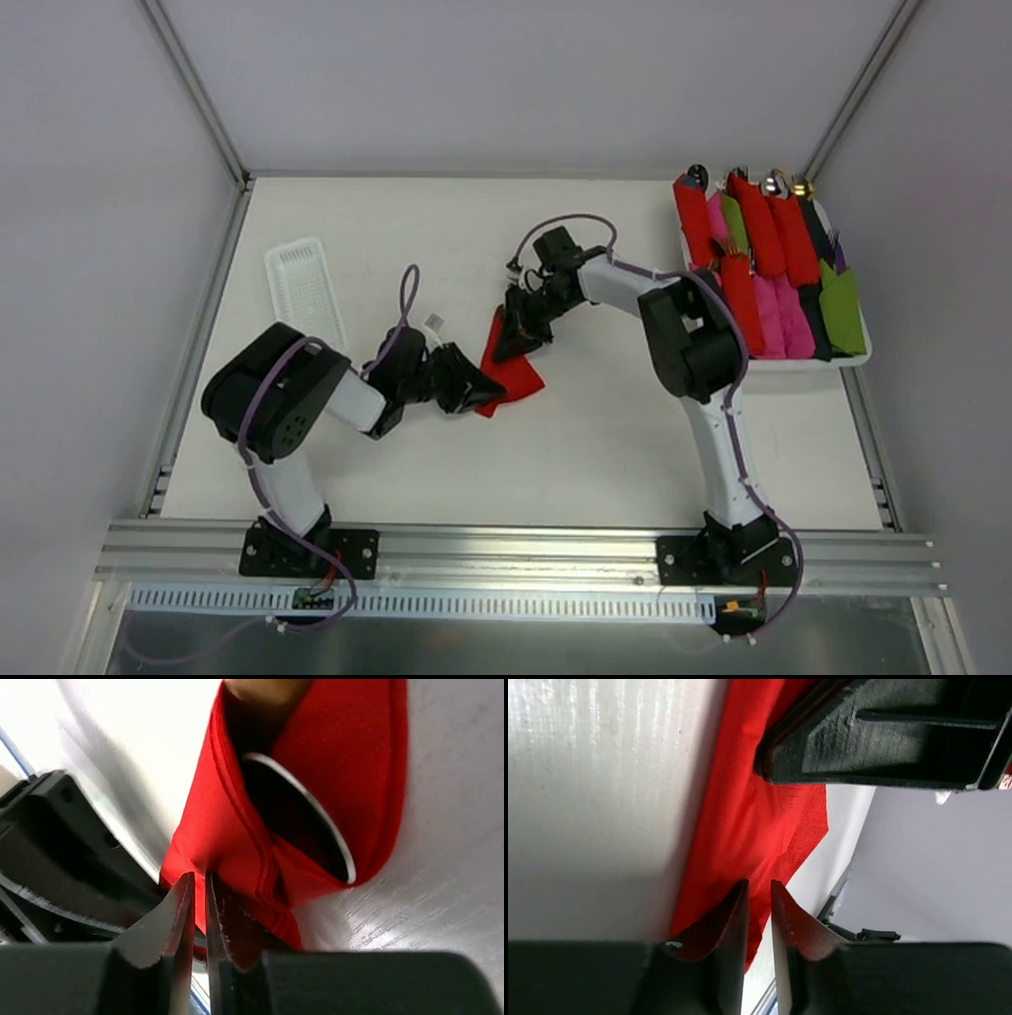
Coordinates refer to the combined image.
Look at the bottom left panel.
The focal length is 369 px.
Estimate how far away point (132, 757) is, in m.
0.18
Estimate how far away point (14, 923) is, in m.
0.20
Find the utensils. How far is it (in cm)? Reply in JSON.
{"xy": [302, 819], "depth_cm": 9.5}
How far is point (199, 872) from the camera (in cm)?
14.3
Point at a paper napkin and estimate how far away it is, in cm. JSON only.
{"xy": [227, 833], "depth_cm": 11.1}
